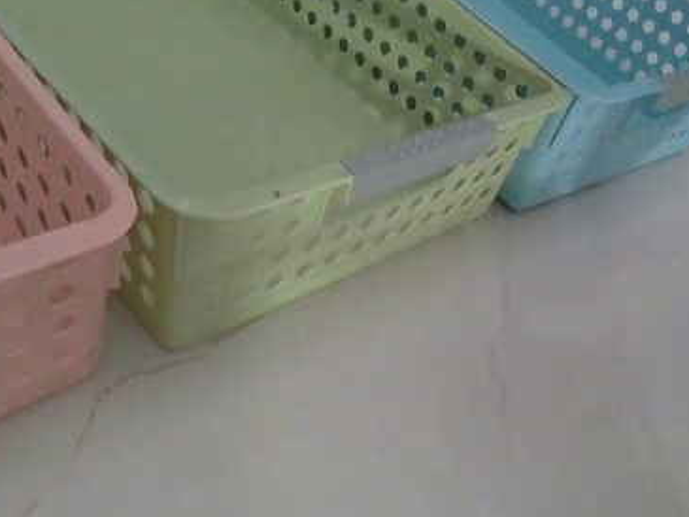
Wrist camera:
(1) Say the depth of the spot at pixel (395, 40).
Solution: 0.412 metres.
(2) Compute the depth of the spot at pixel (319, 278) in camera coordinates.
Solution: 0.317 metres.
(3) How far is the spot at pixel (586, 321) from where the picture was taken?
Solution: 0.356 metres.
